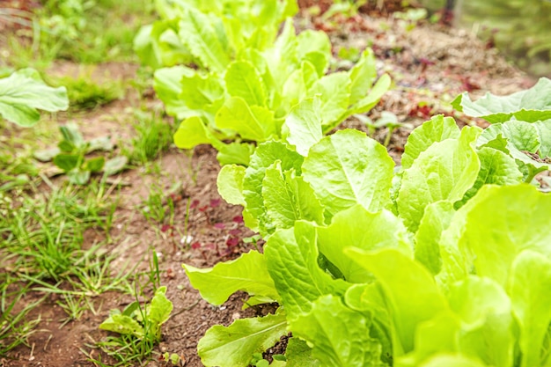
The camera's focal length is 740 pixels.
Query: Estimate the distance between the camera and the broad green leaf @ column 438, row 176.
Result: 823 millimetres, roughly.
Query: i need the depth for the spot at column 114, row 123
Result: It's roughly 1443 millimetres from the lens.
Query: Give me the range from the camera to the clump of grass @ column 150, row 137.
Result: 1289 millimetres or so.
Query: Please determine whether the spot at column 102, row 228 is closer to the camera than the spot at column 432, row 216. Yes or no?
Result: No
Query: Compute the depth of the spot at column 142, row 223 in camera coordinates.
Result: Approximately 1151 millimetres.
